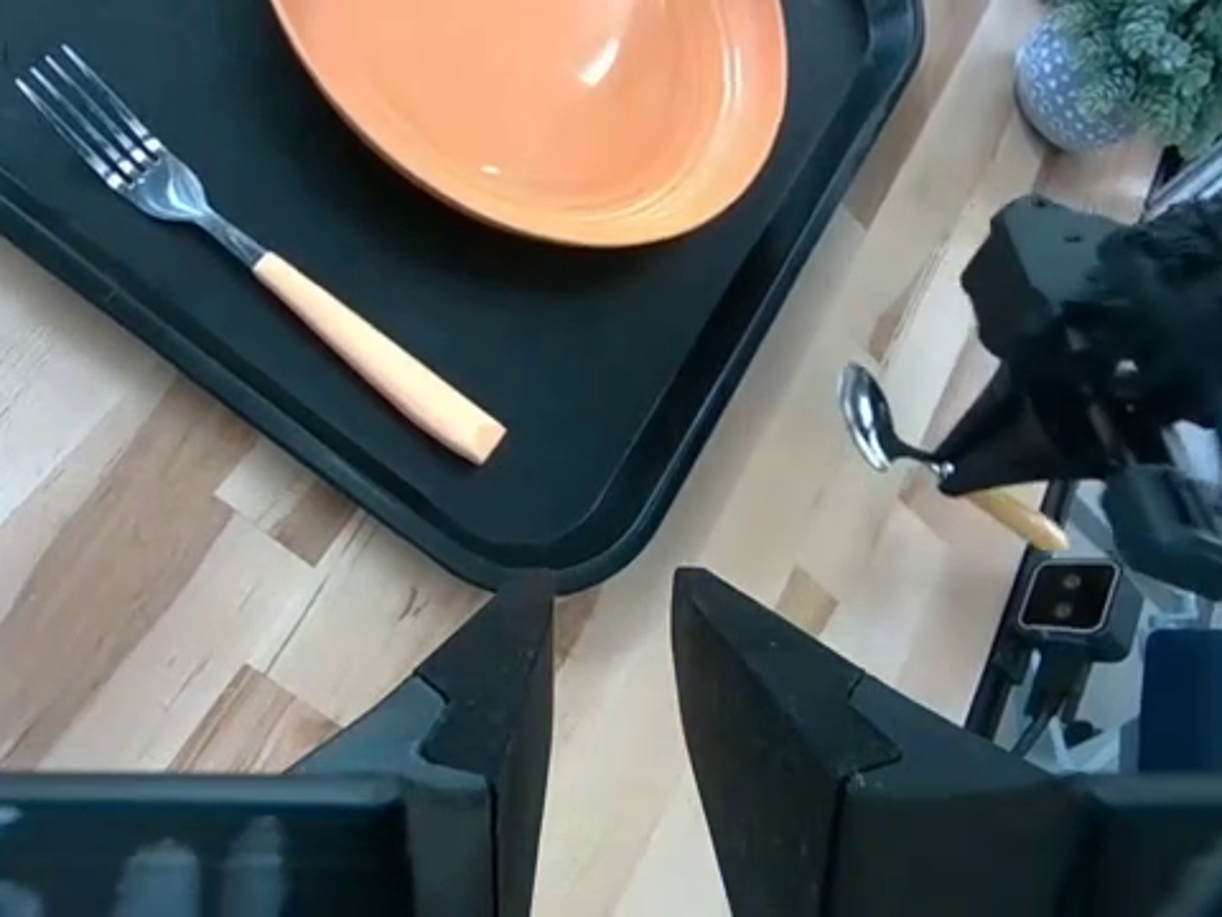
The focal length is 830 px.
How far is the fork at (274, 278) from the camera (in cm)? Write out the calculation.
True size ≈ 21.2 cm
Endpoints: (32, 66), (482, 460)
Size in the image = √((482 − 32)² + (460 − 66)²) = 598 px
Distance = focal length × true size ÷ size in the image = 830 × 21.2 ÷ 598 = 29.4 cm
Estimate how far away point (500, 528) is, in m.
0.333
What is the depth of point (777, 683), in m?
0.073
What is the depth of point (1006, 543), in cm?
46.1
